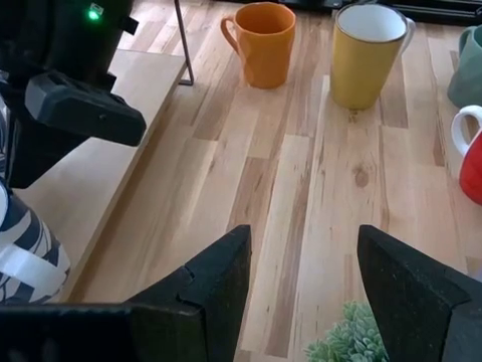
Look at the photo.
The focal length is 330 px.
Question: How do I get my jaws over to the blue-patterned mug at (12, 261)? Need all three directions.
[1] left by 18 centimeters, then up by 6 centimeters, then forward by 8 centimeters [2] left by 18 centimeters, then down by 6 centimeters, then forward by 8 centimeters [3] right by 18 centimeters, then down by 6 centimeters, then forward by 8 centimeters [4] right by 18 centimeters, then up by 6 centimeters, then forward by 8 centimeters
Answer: 2

